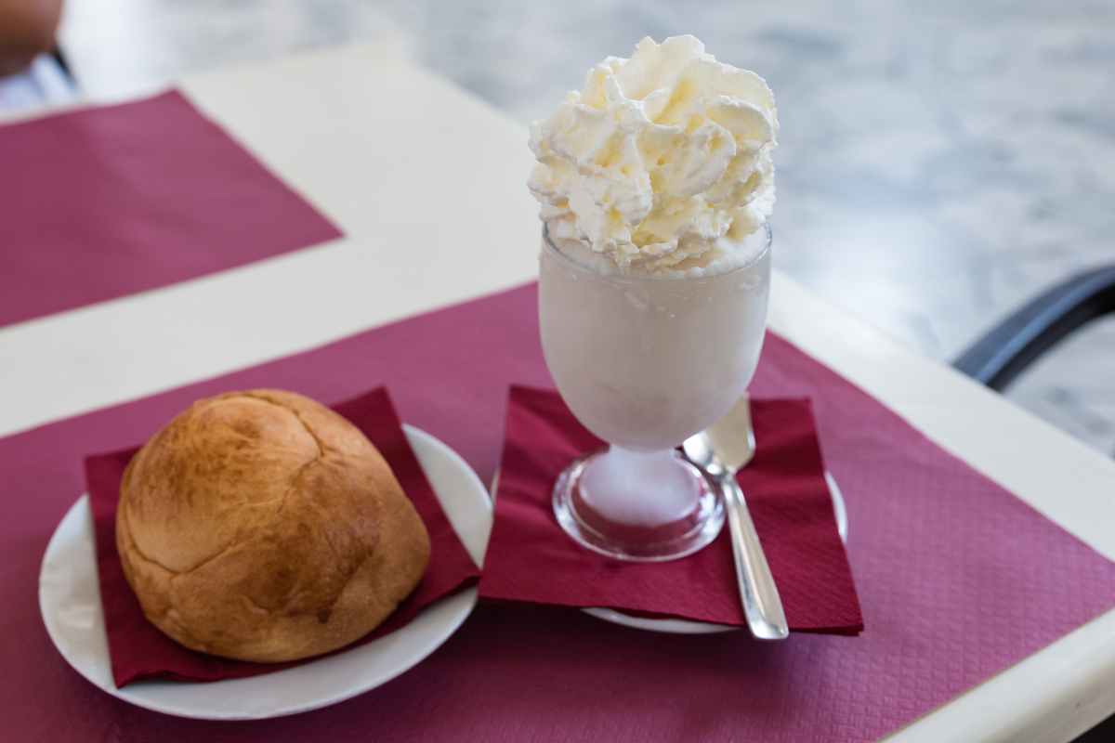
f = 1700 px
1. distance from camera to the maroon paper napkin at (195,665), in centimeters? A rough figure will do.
56 cm.
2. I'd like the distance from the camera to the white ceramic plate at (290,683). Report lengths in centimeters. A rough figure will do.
55 cm.
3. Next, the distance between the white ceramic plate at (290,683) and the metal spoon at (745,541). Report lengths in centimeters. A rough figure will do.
17 cm.
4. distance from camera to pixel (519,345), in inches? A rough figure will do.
30 in.
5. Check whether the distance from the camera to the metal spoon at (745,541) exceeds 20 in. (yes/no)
Yes.
